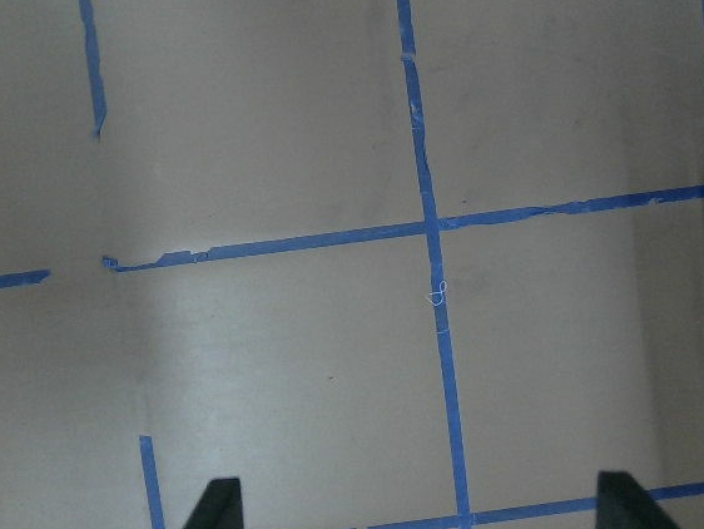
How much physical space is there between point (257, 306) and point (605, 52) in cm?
33.8

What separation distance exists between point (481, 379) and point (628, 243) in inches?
6.24

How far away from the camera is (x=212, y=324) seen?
0.462 meters

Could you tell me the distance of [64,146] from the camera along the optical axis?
1.509 ft

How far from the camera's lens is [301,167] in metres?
0.456

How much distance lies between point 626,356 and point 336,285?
9.45 inches

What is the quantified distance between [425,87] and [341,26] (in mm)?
79

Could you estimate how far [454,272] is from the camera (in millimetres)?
456

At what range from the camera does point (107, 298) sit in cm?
46.3

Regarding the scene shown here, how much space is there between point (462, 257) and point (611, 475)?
0.323 meters

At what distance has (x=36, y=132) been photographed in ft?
1.509

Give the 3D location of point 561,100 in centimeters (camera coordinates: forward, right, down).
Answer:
(44.9, 16.4, -12.8)

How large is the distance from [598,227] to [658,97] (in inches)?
4.42

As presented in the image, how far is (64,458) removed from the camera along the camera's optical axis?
0.469m

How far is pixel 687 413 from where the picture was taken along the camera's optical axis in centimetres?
45.5

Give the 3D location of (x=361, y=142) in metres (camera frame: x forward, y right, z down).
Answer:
(0.454, 0.007, -0.095)

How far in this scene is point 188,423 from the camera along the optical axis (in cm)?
46.6

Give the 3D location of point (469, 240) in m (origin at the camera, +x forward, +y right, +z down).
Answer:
(0.454, 0.093, -0.019)
